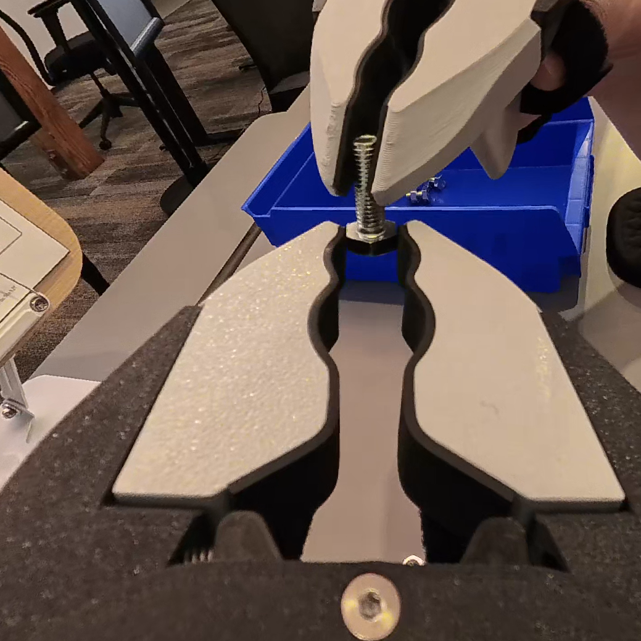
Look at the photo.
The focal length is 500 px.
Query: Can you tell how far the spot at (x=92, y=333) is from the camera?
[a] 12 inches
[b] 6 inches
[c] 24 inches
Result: [c] 24 inches
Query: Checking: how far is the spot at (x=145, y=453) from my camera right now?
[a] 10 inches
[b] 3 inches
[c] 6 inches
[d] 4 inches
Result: [b] 3 inches
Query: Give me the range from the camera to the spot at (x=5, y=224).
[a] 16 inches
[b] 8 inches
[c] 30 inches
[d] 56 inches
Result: [a] 16 inches
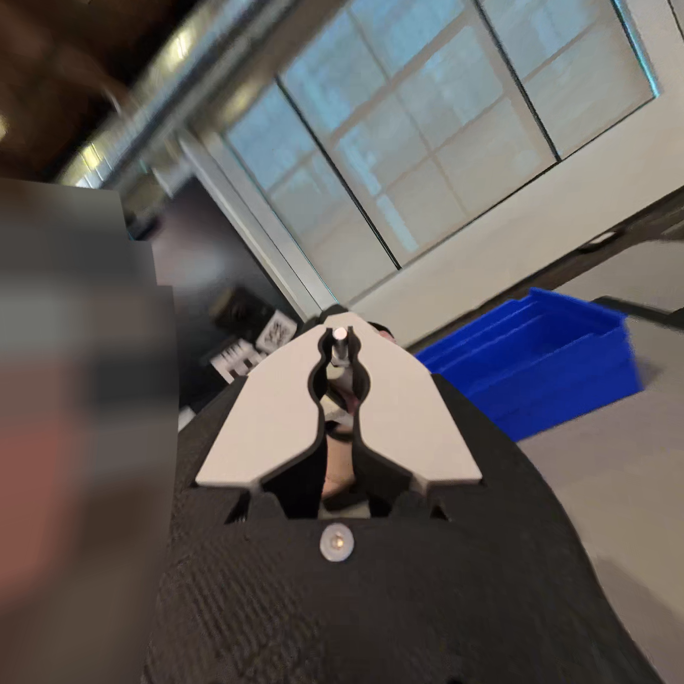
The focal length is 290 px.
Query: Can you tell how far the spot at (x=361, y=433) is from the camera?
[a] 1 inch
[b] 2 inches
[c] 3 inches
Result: [c] 3 inches
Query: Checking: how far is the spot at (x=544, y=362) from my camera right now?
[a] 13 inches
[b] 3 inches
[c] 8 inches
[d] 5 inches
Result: [a] 13 inches
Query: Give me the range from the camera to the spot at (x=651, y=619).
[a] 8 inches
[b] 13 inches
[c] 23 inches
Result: [a] 8 inches
